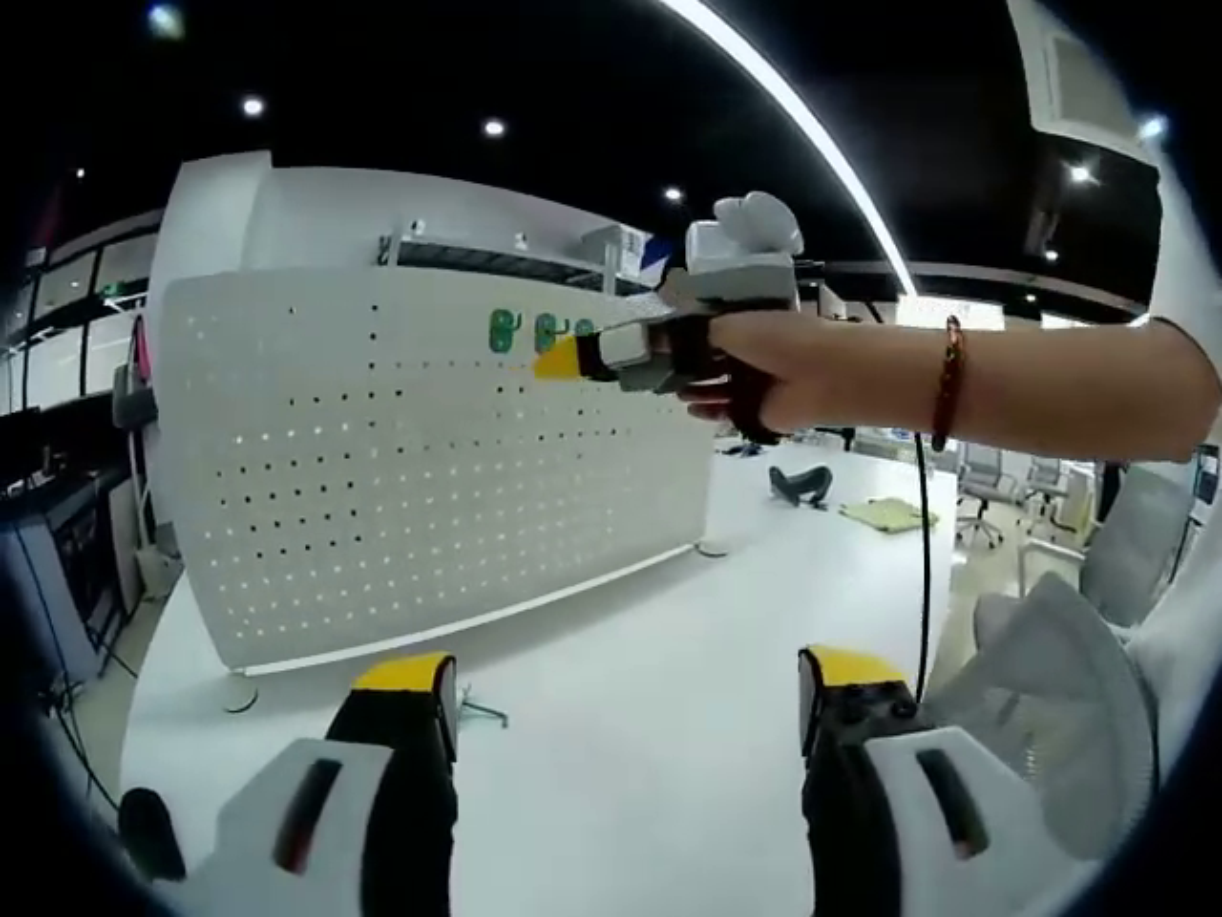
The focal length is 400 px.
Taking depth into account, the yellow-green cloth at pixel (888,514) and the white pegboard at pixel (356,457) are 102.4cm apart.
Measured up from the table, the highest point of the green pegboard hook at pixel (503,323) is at 33.1cm.
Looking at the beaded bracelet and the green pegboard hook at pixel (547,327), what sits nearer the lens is the beaded bracelet.
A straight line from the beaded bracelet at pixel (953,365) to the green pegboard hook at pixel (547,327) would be 37.1cm long.
